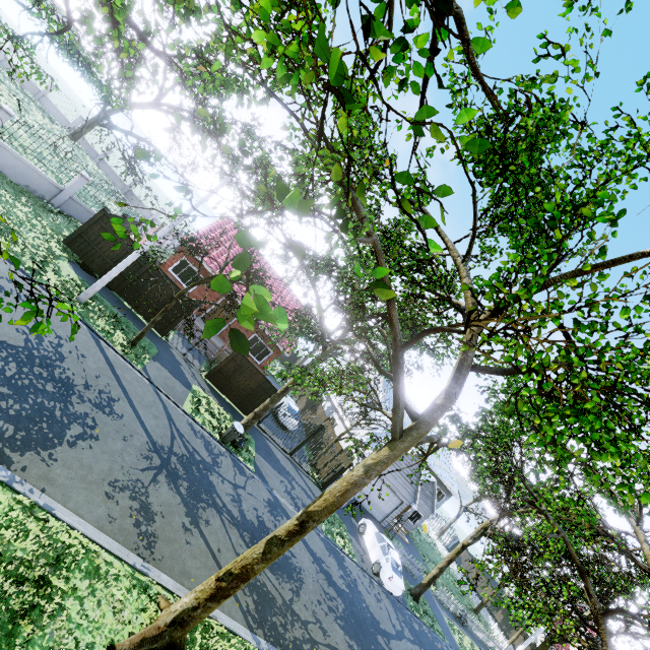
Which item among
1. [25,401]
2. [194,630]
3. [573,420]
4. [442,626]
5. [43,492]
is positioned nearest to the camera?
[573,420]

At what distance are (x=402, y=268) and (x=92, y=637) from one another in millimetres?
9957

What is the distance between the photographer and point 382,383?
34.5 meters

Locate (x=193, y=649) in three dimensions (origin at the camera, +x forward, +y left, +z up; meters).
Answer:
(7.00, 2.83, -6.99)

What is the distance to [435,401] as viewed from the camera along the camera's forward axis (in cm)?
762

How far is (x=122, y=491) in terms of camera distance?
841 cm

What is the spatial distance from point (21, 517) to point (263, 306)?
8.15 meters

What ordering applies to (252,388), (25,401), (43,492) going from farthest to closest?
(252,388)
(25,401)
(43,492)

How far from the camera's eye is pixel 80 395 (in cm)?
955

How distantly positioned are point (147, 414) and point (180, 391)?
125 inches

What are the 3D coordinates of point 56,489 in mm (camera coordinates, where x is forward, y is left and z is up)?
(7047, 5825, -3556)

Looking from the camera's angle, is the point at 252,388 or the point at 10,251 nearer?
the point at 10,251

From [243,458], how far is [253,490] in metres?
1.73

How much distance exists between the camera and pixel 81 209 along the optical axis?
18.3 m

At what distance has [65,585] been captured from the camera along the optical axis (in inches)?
229

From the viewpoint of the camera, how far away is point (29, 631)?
16.5 feet

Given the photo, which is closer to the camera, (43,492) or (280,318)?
(280,318)

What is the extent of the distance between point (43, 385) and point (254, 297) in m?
10.5

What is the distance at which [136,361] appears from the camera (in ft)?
44.2

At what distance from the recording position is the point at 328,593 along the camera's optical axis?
1317cm

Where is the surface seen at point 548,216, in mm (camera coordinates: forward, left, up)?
(7605, -5241, 2531)

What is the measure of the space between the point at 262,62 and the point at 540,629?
3526cm

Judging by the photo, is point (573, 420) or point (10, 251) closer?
point (573, 420)
